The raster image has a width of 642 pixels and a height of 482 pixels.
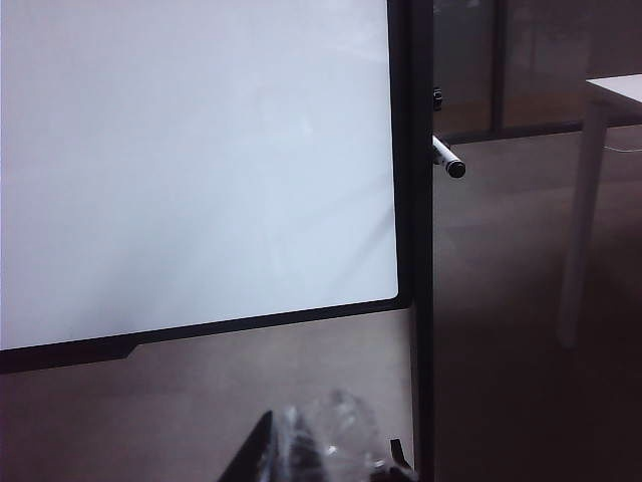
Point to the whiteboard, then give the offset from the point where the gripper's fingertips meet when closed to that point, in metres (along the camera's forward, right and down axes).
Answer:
(192, 162), offset (0.354, -0.124, -0.113)

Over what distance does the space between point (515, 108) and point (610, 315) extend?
1.87m

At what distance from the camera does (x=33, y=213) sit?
1.509ft

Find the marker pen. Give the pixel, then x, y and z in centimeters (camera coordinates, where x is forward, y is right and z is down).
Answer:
(448, 160), at (45.0, 12.0, -7.8)

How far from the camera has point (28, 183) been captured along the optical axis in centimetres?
44.6

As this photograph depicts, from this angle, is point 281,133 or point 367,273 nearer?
point 281,133

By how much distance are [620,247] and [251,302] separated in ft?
5.79

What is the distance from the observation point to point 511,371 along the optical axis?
132.4cm

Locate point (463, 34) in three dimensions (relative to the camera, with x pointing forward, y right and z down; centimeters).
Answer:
(277.5, 83.0, -123.9)

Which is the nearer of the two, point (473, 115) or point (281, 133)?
point (281, 133)

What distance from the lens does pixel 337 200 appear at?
481 mm

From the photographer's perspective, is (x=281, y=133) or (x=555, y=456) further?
(x=555, y=456)

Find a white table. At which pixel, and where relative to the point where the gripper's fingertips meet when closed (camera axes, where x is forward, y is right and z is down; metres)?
(614, 92), offset (0.898, 0.634, -0.356)

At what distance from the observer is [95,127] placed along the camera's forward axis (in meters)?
0.43

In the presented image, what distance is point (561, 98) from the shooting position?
292.6 centimetres

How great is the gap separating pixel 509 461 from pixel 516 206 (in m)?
1.41

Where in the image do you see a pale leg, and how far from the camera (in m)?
(577,231), 1.227 m

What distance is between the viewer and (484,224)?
2.10 metres

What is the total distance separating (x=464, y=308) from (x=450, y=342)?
18.5cm

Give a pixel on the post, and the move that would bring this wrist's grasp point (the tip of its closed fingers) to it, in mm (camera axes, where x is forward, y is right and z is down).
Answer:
[421, 252], offset (407, 114, -23)

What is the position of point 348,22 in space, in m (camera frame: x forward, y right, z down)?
(0.404, 0.019, -0.191)

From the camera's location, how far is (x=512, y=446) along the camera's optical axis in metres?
1.12
